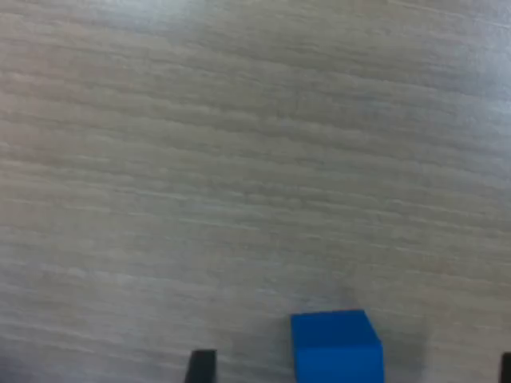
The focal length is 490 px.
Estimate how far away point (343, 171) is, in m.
0.16
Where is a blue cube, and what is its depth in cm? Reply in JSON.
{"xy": [338, 347], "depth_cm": 14.4}
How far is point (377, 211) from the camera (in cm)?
16.5
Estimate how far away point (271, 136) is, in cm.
16.0
